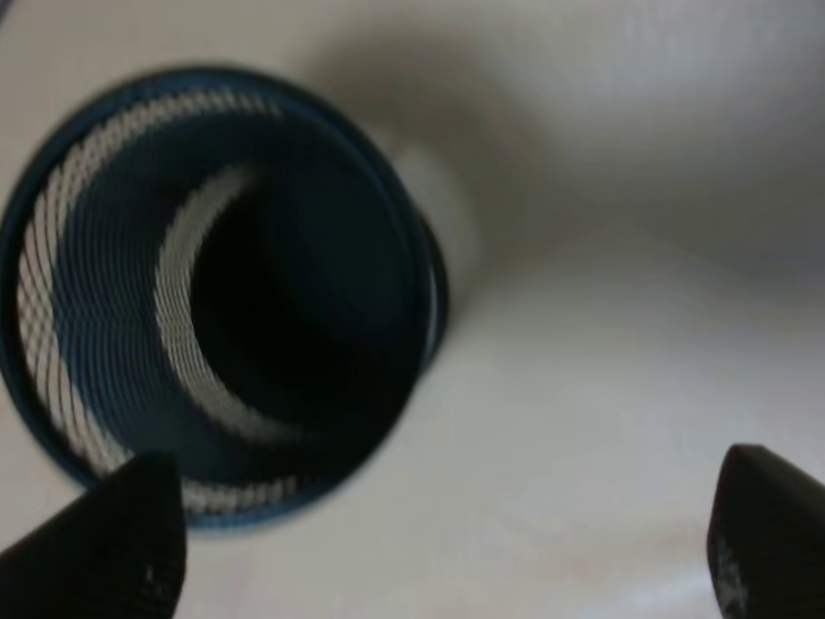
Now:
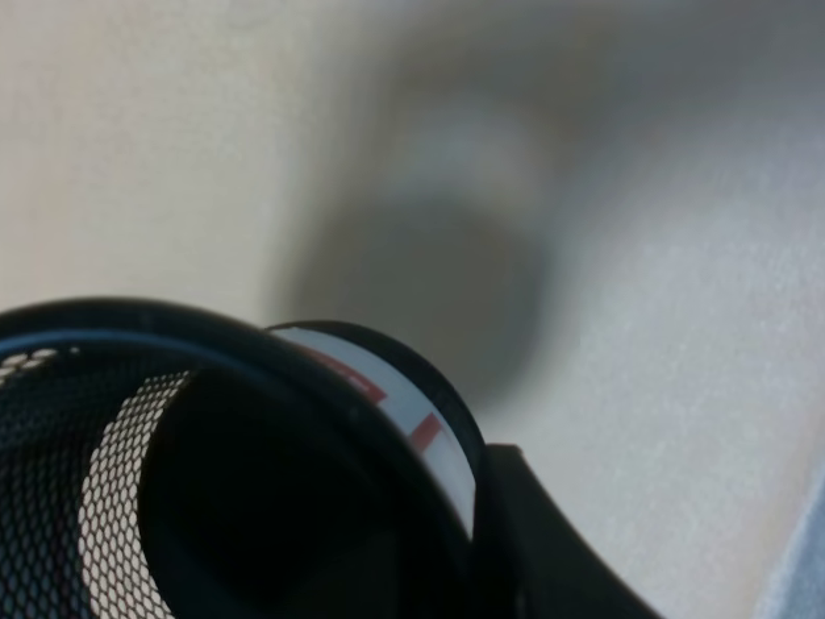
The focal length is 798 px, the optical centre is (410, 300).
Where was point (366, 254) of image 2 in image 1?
out of view
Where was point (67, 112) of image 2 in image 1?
out of view
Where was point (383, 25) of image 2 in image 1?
out of view
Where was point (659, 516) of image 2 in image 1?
out of view
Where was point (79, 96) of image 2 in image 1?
out of view
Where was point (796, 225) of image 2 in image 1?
out of view
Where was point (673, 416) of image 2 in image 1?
out of view
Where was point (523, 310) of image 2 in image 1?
out of view
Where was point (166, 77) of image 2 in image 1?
out of view
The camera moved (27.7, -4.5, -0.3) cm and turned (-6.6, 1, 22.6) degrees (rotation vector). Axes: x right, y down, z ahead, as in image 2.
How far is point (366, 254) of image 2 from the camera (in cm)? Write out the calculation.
In image 1: out of view, so can't triangulate
Estimated depth ≈ 24.1 cm
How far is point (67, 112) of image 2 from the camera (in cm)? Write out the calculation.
In image 1: out of view, so can't triangulate
Estimated depth ≈ 23.7 cm
